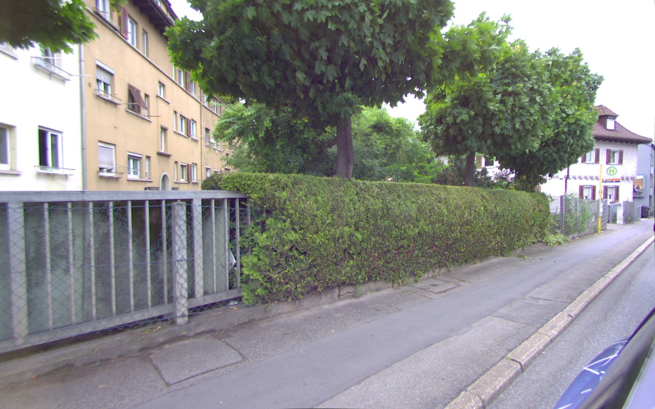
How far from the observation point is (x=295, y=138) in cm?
1292

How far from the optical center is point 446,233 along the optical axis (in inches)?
241

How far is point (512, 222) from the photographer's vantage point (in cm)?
821

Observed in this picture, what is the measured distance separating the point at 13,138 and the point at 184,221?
9.05m

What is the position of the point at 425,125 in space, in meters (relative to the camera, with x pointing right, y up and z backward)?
(2.36, 1.67, -7.81)

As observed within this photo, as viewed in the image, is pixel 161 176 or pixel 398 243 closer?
pixel 398 243

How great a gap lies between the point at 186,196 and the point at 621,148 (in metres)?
36.1

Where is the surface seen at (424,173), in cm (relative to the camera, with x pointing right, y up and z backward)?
(426, 109, -1422)

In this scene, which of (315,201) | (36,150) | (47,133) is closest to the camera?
(315,201)

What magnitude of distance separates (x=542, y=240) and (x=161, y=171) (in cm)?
1773

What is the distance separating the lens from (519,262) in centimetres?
747

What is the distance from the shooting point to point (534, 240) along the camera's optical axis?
9.90 metres

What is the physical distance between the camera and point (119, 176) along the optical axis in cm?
1411

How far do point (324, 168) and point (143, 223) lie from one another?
419 inches

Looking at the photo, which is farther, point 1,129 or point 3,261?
point 1,129

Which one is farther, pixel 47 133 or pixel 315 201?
pixel 47 133

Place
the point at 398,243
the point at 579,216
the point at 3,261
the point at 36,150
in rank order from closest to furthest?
the point at 3,261
the point at 398,243
the point at 36,150
the point at 579,216

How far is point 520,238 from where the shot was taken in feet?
29.1

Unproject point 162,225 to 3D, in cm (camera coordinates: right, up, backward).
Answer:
(-149, -22, -315)

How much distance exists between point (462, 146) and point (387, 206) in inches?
137

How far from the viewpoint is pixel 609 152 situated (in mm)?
27303

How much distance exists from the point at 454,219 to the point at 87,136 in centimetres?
1270

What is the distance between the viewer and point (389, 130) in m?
12.6
